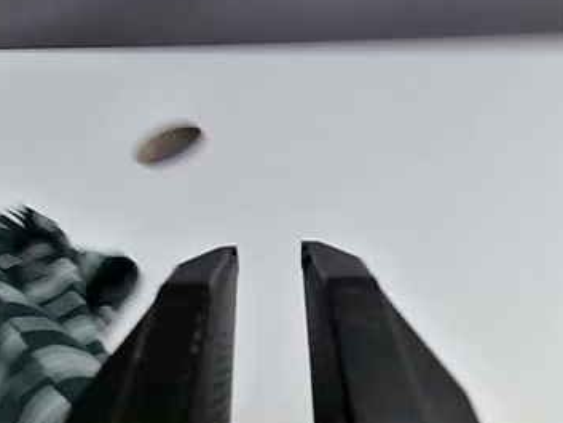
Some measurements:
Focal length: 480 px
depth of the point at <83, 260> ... 0.271 metres.
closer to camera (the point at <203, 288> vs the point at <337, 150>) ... The point at <203, 288>.
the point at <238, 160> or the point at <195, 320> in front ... The point at <195, 320>.
